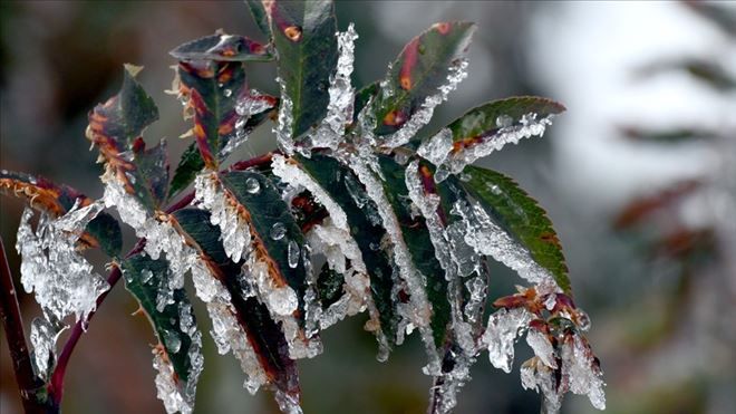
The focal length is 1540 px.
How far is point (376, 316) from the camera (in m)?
0.29
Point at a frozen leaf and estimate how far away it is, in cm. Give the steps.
Position in the image: (519, 220)
Endpoints: (471, 166), (570, 291)
Apparent size = sqrt((570 - 471)**2 + (291 - 166)**2) = 159 px
Real size ~ 3.0 cm
Distance from the camera = focal length * real size / apparent size = 1540 * 3.0 / 159 = 29.1 cm
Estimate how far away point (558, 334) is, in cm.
28.0
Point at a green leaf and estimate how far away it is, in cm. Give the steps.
Position in the image: (360, 232)
Endpoints: (327, 156), (394, 344)
Apparent size = sqrt((394 - 327)**2 + (344 - 156)**2) = 200 px
Real size ~ 3.7 cm
Distance from the camera = focal length * real size / apparent size = 1540 * 3.7 / 200 = 28.5 cm
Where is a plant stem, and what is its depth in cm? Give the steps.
Position in the image: (112, 282)
Endpoints: (49, 394), (268, 153)
Apparent size = sqrt((268 - 49)**2 + (394 - 153)**2) = 326 px
Real size ~ 6.0 cm
Distance from the camera = focal length * real size / apparent size = 1540 * 6.0 / 326 = 28.3 cm
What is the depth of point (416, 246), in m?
0.28
